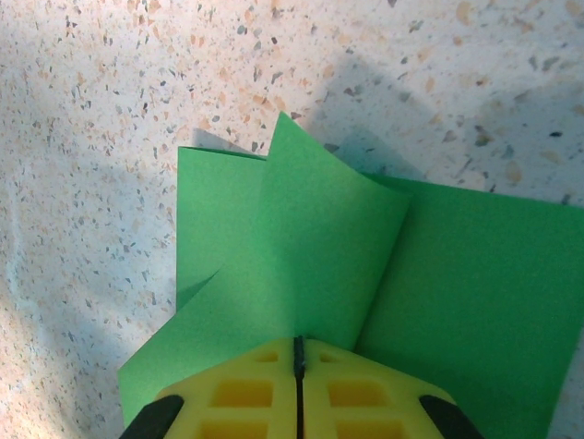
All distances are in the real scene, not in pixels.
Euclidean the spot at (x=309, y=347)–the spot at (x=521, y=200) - 5 cm.
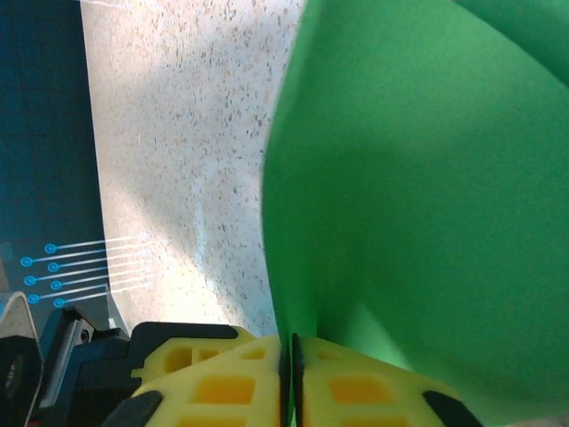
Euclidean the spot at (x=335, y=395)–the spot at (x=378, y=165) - 5 cm.
